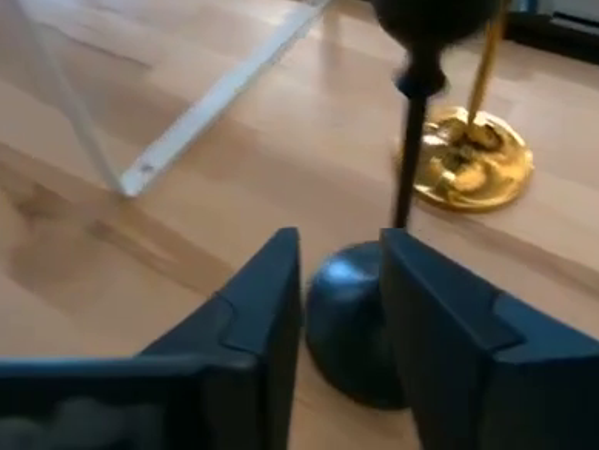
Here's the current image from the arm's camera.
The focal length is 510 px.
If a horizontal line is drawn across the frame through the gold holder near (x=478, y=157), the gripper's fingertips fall below it.
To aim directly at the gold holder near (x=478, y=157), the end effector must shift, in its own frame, down.
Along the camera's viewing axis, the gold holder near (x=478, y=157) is 24.0 cm out.
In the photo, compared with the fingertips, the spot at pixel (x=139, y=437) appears lower.
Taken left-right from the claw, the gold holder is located 7.4 cm right.
